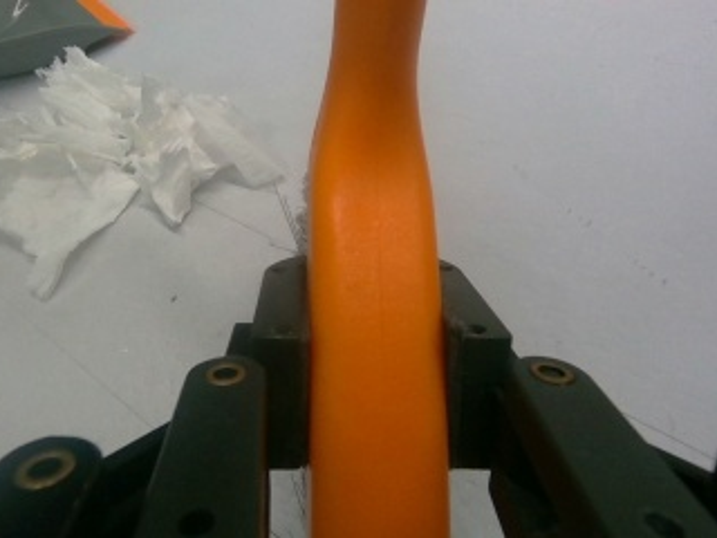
What is the distance between the camera and the spot at x=269, y=90? [cm]
approx. 28 cm
the depth at the spot at x=715, y=162? [cm]
approx. 22 cm
I'd like the distance from the camera to the spot at x=525, y=305. [cm]
approx. 19 cm
If I'm looking through this camera, how far away is the spot at x=292, y=328? [cm]
approx. 8 cm
Camera-to-spot at x=684, y=258 range? [cm]
approx. 19 cm
Please report the distance between the lens and the spot at x=534, y=153. [cm]
approx. 23 cm
Give me the depth of the spot at x=630, y=86. [cm]
approx. 25 cm
If you stretched a string from the spot at x=525, y=305 straight to the spot at x=630, y=86, how long would it be? [cm]
approx. 14 cm
